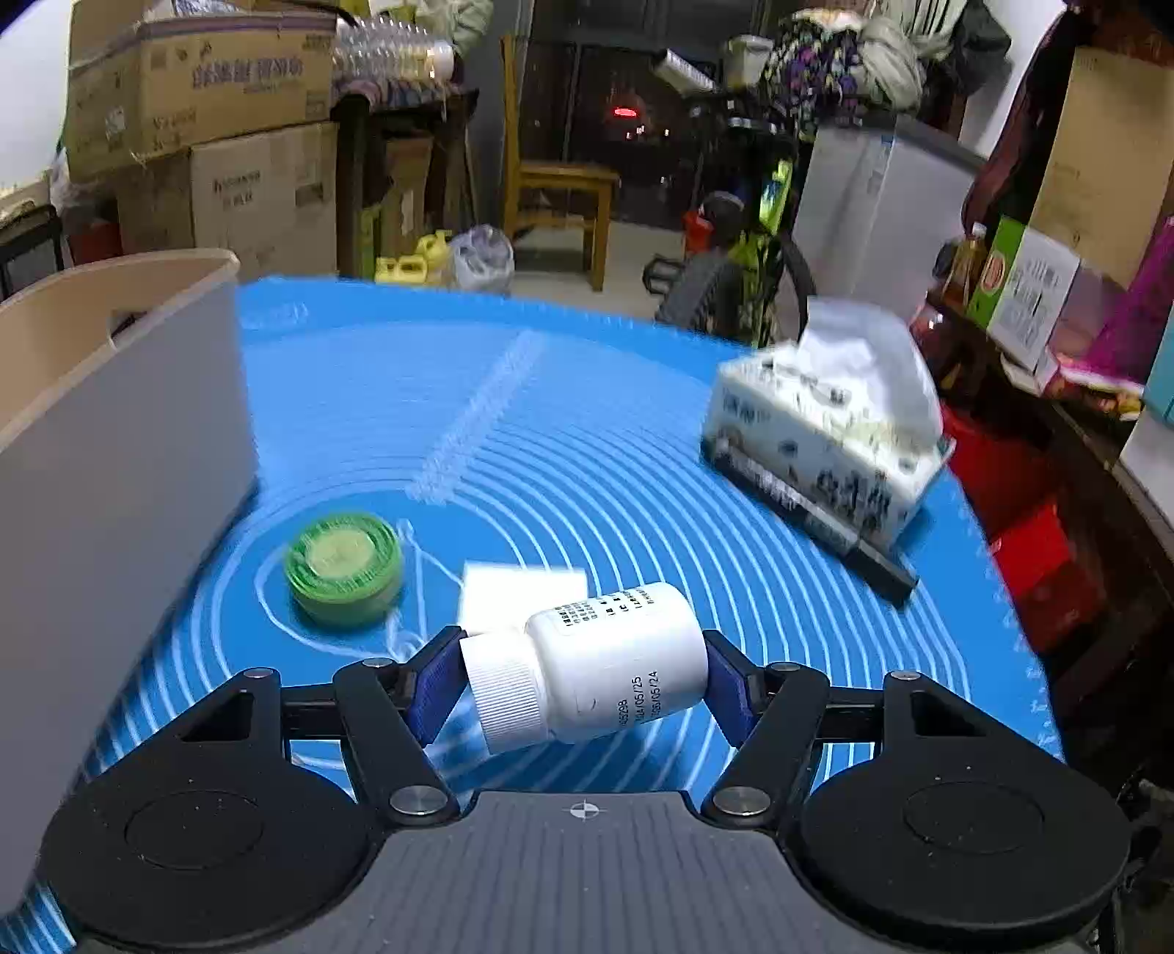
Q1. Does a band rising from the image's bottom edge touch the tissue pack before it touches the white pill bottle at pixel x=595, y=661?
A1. no

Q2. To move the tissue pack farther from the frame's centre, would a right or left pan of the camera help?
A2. left

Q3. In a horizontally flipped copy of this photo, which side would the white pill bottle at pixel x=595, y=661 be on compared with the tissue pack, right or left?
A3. right

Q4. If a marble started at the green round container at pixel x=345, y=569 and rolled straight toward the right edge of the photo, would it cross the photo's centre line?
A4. yes

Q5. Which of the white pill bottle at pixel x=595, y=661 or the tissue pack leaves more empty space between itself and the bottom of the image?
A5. the tissue pack

